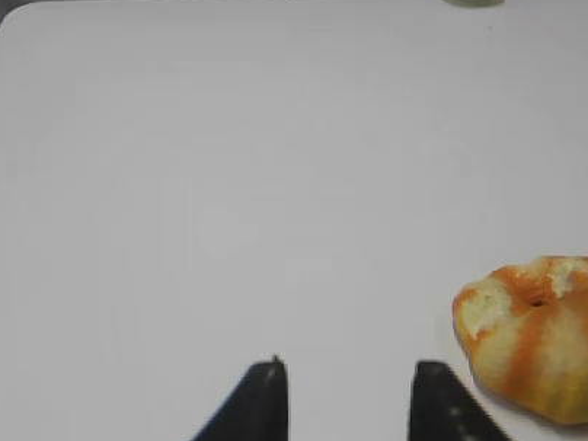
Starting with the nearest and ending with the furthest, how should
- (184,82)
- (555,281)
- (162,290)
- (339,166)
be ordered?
(555,281) < (162,290) < (339,166) < (184,82)

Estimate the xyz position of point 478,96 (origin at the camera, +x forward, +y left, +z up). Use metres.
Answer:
(0.524, -0.136, 0.092)

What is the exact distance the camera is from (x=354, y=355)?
0.375 meters

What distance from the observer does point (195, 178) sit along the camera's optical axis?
0.482 meters

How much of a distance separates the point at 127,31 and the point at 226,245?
0.902 ft

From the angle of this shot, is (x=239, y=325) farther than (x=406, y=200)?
No

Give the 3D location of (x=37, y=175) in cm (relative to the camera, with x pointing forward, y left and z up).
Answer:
(49.5, 17.3, 3.0)

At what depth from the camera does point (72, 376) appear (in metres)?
0.383

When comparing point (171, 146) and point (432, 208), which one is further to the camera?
point (171, 146)

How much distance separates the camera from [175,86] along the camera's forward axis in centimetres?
55.9

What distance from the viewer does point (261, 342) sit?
387 millimetres

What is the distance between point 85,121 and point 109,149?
0.131 ft

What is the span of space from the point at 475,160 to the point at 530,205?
0.171 ft

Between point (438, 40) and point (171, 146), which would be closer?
point (171, 146)

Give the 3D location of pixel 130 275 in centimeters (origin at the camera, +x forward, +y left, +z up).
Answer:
(42.7, 9.6, -3.3)

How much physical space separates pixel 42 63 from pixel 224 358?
33.4 cm

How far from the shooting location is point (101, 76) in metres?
0.575

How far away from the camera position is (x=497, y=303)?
35.1cm

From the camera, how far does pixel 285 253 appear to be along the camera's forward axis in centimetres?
42.9

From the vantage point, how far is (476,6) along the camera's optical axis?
619 millimetres

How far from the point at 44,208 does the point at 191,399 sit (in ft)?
0.587

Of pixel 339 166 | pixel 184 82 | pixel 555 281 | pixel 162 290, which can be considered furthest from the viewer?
pixel 184 82

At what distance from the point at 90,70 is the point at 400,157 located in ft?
0.869
